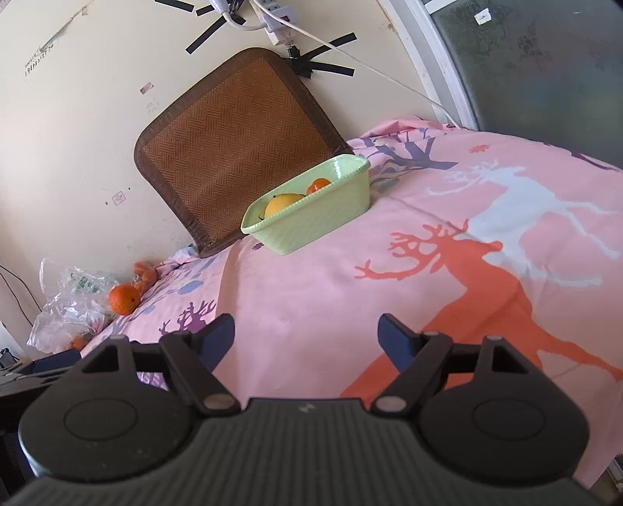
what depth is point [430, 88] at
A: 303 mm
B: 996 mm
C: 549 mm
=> C
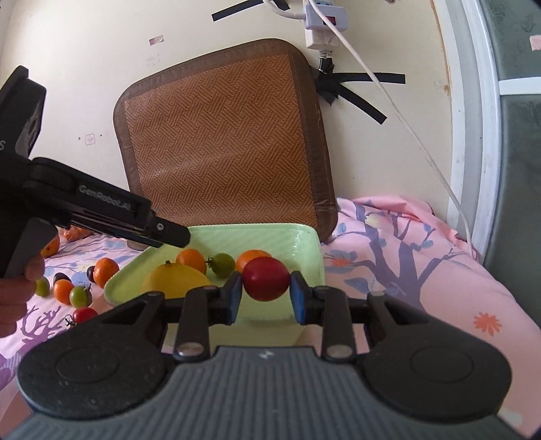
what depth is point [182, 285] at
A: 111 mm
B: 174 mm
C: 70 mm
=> B
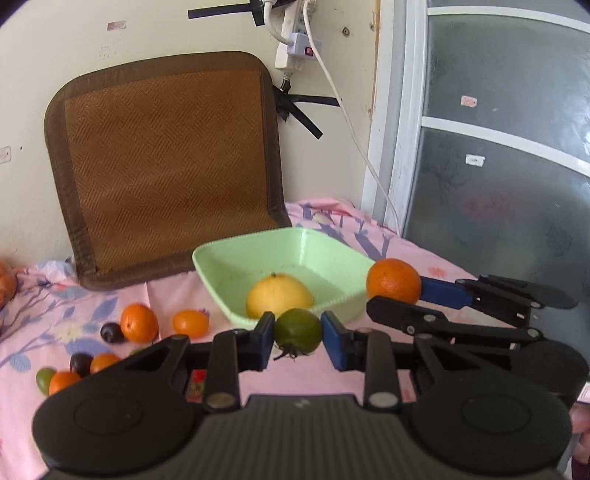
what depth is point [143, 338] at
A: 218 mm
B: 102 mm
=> A
